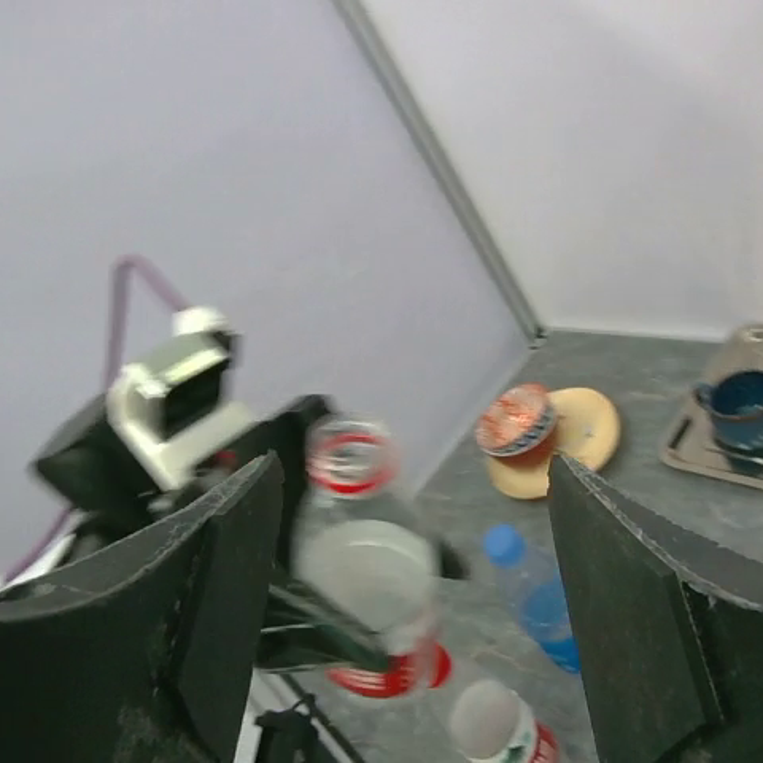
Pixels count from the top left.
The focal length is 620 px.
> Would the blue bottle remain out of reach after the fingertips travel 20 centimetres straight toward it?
yes
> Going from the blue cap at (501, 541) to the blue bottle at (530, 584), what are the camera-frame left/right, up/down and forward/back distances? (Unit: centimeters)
2.5 centimetres to the right; 3.8 centimetres down; 0.7 centimetres forward
